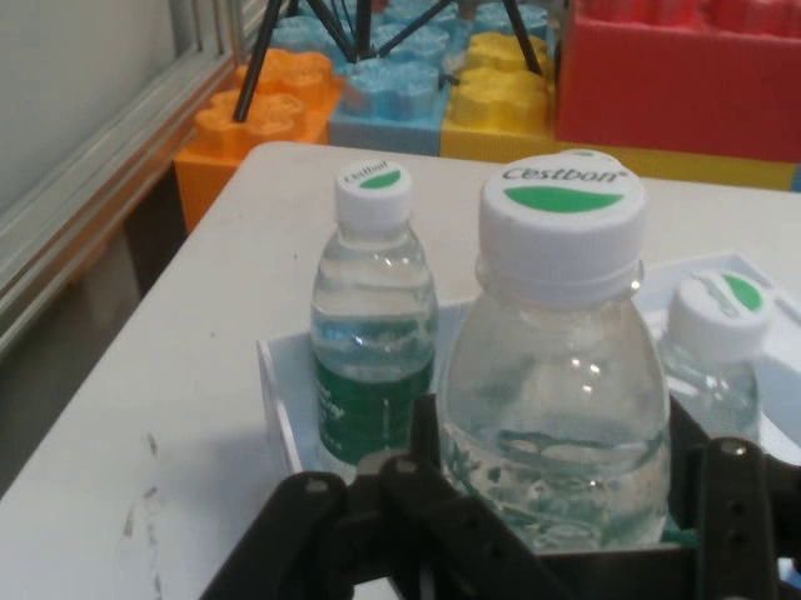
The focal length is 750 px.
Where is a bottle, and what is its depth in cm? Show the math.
Pixel: (373, 300)
Edge pixels: (312, 319), (436, 319)
Size in pixels = 436 − 312 = 124 px
Physical size ≈ 5.7 cm
Depth = focal length × physical size / size in pixels = 750 × 5.7 / 124 = 34.5 cm
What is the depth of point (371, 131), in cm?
104.7
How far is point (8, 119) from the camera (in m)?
0.739
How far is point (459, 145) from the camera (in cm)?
103.7
